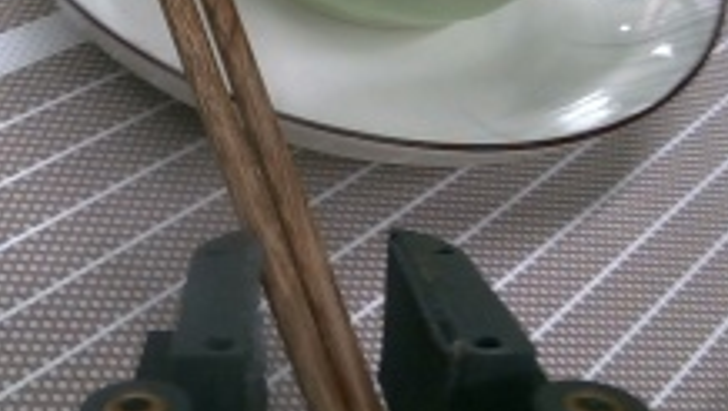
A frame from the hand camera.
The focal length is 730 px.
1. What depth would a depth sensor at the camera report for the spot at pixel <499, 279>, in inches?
approx. 6.4 inches
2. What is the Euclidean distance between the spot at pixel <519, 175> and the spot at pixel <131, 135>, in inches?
approx. 3.6 inches
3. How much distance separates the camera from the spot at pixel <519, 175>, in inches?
approx. 7.2 inches
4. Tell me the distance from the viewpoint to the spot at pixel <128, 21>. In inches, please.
approx. 6.0 inches
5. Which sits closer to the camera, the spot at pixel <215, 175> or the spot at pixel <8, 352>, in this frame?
the spot at pixel <8, 352>
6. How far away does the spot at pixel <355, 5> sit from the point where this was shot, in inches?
approx. 6.2 inches
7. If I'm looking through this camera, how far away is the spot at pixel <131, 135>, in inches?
approx. 6.0 inches
